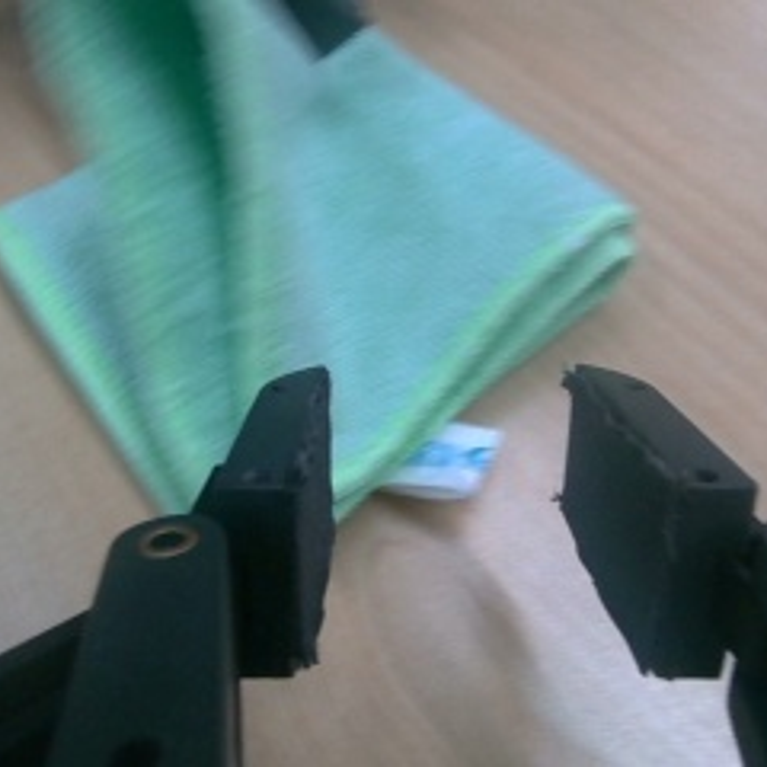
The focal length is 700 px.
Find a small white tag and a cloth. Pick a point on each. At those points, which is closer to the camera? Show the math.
Small white tag: pixel (442, 464), depth ~ 15.1 cm
Cloth: pixel (356, 241), depth ~ 17.3 cm
Compare the depths: 15.1 < 17.3
Answer: small white tag
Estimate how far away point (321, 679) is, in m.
0.135
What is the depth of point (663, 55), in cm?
23.0
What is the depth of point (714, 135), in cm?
21.0
